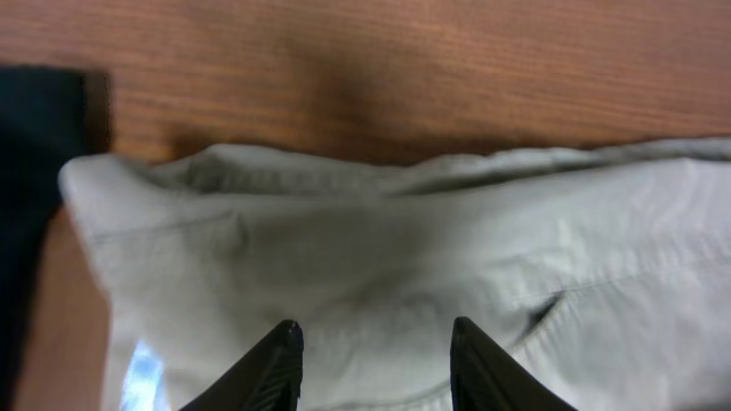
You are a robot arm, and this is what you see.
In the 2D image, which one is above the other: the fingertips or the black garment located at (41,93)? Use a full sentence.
In the 2D image, the black garment located at (41,93) is above the fingertips.
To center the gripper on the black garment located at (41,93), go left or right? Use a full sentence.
To bring the tool in line with the black garment located at (41,93), nudge it left.
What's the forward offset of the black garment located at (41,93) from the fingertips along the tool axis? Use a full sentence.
The axial distance from the jaws to the black garment located at (41,93) is 93 millimeters.
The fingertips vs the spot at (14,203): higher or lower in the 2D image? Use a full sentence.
In the 2D image, the fingertips appear lower than the spot at (14,203).
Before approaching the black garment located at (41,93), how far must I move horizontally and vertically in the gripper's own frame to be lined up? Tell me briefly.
Move 141 millimeters to the left and 46 millimeters up.
